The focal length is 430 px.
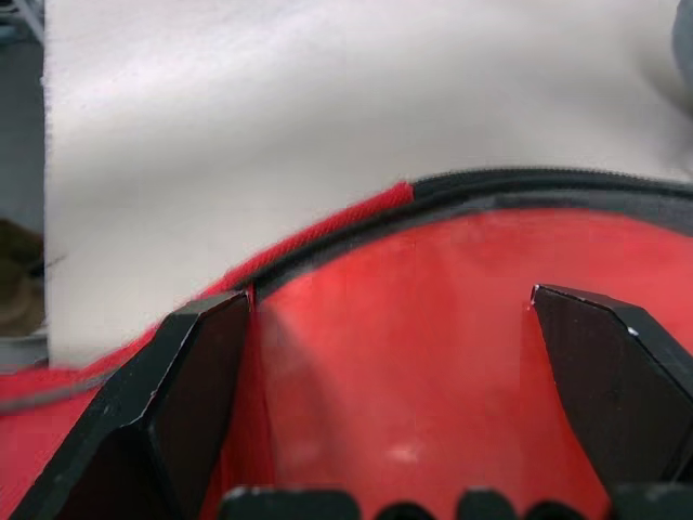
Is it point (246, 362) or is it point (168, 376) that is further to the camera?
point (246, 362)

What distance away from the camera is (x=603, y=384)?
0.247 feet

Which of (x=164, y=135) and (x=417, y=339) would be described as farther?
(x=164, y=135)

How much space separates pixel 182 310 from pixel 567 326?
0.077 meters

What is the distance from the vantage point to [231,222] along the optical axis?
0.138m

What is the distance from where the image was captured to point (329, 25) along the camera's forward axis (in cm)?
20.4

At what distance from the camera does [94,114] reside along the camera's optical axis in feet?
0.587

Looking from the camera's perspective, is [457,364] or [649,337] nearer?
[649,337]

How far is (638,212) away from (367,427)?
0.314 feet

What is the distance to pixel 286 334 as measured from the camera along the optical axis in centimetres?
10.2

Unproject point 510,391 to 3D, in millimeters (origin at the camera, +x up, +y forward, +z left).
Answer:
(-29, 93, -37)

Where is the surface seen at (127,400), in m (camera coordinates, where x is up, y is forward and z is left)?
(-0.020, 0.060, 0.030)

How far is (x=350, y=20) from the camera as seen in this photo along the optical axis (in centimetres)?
20.6

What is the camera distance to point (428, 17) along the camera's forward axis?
7.93 inches

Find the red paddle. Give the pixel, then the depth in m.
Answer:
(432, 356), 0.098 m

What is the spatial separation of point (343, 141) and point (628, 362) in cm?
11.6

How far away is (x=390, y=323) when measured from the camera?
4.04 inches

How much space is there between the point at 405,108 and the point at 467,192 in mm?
60
